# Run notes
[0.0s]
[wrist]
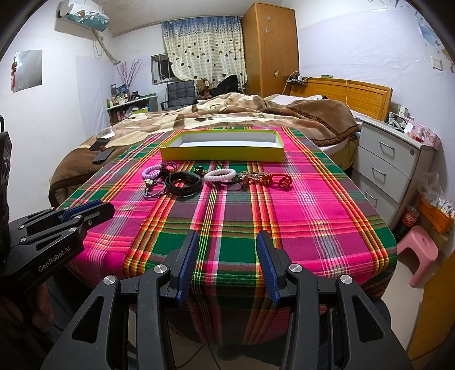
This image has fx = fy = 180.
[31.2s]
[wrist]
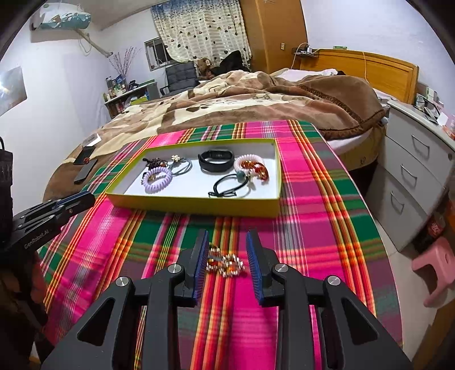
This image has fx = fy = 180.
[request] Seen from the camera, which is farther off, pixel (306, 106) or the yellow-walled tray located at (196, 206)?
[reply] pixel (306, 106)
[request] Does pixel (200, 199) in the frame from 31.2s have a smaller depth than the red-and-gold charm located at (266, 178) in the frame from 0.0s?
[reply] yes
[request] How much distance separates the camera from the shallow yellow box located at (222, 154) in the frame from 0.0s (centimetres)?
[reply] 36.7 cm
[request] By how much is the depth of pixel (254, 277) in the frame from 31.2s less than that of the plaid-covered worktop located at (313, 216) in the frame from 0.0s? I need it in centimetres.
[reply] 13.2 cm
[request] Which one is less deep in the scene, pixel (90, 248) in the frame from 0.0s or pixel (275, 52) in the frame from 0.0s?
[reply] pixel (90, 248) in the frame from 0.0s
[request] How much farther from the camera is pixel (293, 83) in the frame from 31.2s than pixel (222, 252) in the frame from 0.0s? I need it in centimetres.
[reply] 81.8 cm
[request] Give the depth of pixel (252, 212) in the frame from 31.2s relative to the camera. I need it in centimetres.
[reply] 20.6 cm
